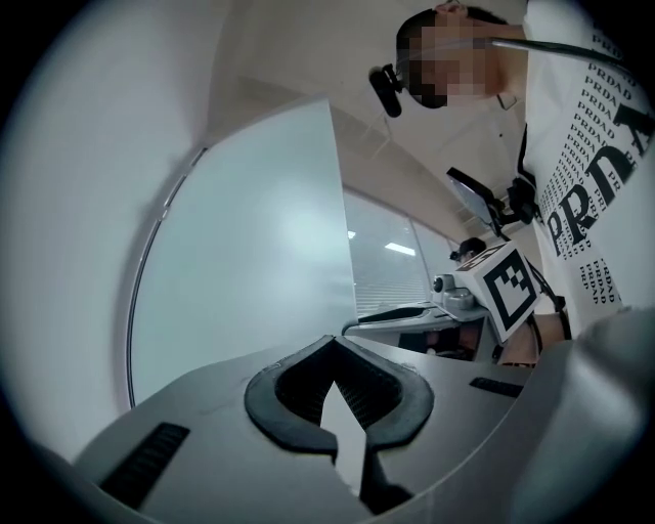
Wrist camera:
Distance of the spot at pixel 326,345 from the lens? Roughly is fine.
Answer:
0.09 meters.
